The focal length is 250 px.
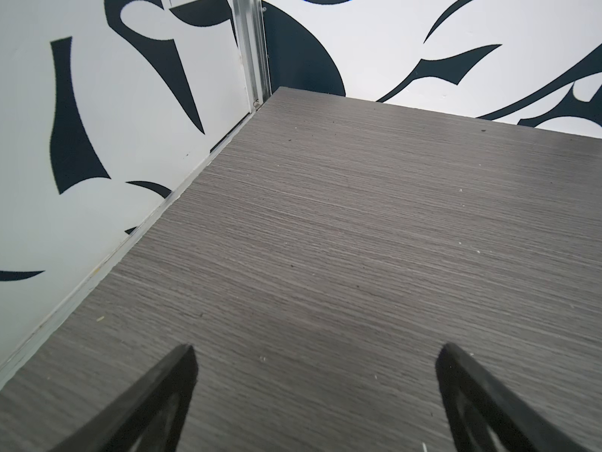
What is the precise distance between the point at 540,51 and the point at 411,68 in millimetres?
153

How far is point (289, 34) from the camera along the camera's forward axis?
1.278 ft

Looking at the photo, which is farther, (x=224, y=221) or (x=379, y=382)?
(x=224, y=221)

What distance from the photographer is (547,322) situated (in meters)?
0.170

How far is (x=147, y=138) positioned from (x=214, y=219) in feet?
0.450

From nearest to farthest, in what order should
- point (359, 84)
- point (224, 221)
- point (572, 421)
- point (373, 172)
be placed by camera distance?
point (572, 421)
point (224, 221)
point (373, 172)
point (359, 84)

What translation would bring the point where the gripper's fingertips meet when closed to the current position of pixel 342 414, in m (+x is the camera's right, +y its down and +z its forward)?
(0.019, 0.052, 0.050)

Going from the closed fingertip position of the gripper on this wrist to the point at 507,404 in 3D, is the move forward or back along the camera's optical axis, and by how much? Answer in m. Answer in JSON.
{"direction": "back", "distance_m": 0.032}

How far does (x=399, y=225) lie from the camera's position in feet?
0.756

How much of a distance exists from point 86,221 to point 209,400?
0.212 m

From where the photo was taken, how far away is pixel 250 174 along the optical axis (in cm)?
28.3

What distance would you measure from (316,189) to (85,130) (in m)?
0.219

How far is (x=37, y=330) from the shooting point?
0.786 feet

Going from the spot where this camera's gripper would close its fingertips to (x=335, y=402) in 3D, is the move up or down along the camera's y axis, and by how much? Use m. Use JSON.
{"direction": "down", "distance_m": 0.048}

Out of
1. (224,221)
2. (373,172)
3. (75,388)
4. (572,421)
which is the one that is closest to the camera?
(572,421)

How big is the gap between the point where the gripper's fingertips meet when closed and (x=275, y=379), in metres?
0.077

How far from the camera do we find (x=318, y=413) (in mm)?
147

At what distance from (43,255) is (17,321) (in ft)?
0.173

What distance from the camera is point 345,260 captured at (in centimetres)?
20.9

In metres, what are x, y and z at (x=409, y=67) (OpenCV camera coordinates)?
(0.162, -0.221, 0.359)

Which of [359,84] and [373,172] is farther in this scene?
[359,84]

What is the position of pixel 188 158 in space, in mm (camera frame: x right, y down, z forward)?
(-156, -89, 359)

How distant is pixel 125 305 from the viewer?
0.639 feet

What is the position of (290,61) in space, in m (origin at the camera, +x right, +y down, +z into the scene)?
(-0.016, -0.259, 0.417)

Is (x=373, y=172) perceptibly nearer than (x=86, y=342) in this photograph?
No

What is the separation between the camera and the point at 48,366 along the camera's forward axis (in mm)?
172

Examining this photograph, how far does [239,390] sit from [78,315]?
13.1 cm
